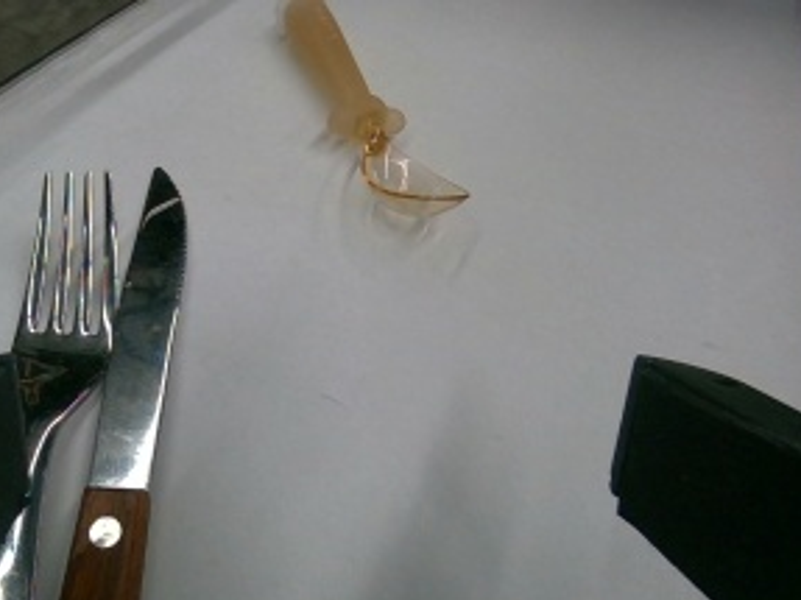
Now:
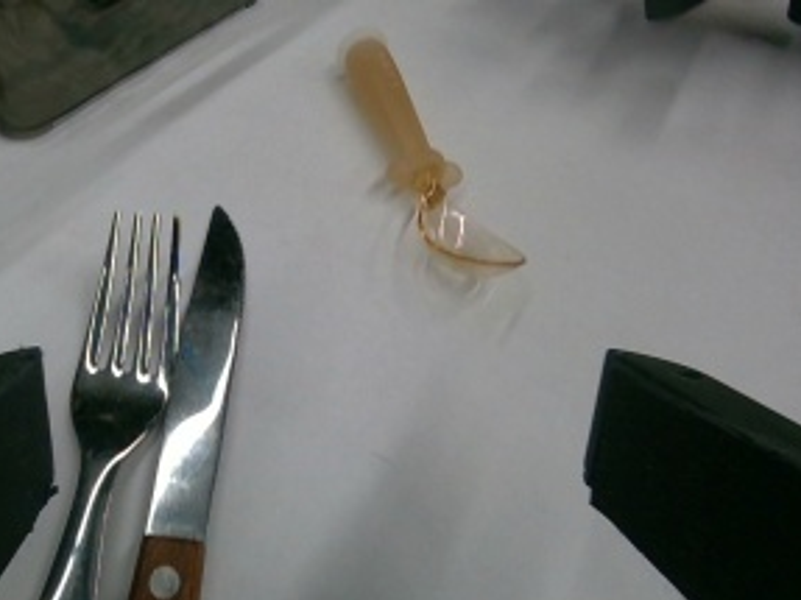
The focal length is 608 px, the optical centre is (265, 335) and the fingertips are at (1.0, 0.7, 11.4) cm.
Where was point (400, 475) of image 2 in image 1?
[353, 417]
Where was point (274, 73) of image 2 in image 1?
[214, 37]
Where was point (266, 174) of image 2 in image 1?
[207, 134]
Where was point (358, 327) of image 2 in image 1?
[305, 275]
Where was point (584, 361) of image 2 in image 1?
[540, 295]
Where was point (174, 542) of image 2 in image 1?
[116, 493]
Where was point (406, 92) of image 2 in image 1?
[344, 43]
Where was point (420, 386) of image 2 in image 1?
[370, 328]
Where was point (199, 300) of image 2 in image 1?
[140, 258]
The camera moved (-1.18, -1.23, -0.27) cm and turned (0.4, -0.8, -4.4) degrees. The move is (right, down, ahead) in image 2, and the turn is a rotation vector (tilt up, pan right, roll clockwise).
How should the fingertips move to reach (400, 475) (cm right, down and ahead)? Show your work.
Same point in image 1: (353, 417)
Lens distortion: small
With the camera's turn undone = (353, 417) rotated by (-0.4, 0.8, 4.4) degrees = (355, 428)
Shift in y = 428 - 475 = -47 px
Pixels from centre = 428 - 335 = 93 px
Depth = (focal length · move down - pixels from centre · move ahead) / shift = (608 · (-1.23) - 93 · (-0.27)) / (-47) = (-747.84 - (-25.11)) / (-47) = -722.73 / (-47) = 15.4 cm
Right of the camera = (x - centre x) · depth / focal length = (400 - 265) · 15.4 / 608 = 3.4 cm
Down from the camera = (y - centre y) · depth / focal length = (475 - 335) · 15.4 / 608 = 3.5 cm
Offset = (right, down, depth) - fingertips = (3.4, 3.5, 15.4) - (1.0, 0.7, 11.4) = (2.4, 2.8, 4.0) cm
Between the fingers? no
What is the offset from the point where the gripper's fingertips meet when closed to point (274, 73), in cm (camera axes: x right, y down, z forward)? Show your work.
Same point in image 1: (214, 37)
Lens distortion: small
With the camera's turn undone = (214, 37) rotated by (-0.4, 0.8, 4.4) degrees = (245, 40)
Shift in y = 40 - 73 = -33 px
Pixels from centre = 40 - 335 = -295 px
Depth = (focal length · move down - pixels from centre · move ahead) / shift = (608 · (-1.23) - (-295) · (-0.27)) / (-33) = (-747.84 - 79.65) / (-33) = -827.49 / (-33) = 25.1 cm
Right of the camera = (x - centre x) · depth / focal length = (274 - 265) · 25.1 / 608 = 0.4 cm
Down from the camera = (y - centre y) · depth / focal length = (73 - 335) · 25.1 / 608 = -10.8 cm
Offset = (right, down, depth) - fingertips = (0.4, -10.8, 25.1) - (1.0, 0.7, 11.4) = (-0.6, -11.5, 13.7) cm
Between the fingers? no
